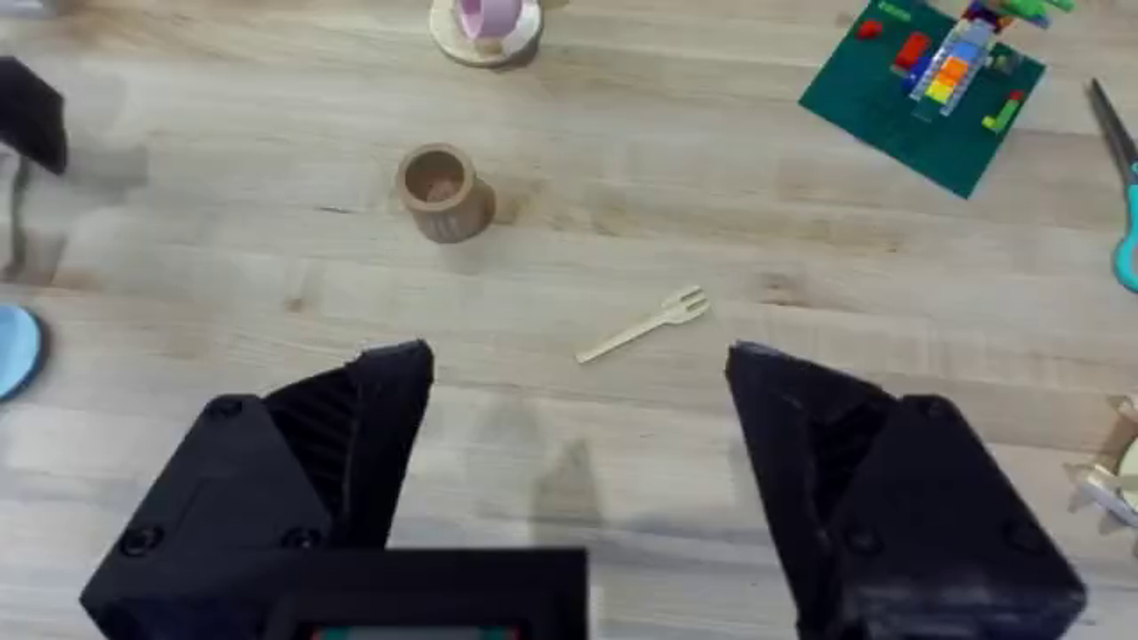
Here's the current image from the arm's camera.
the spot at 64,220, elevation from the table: 0.0 in
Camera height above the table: 18.9 in
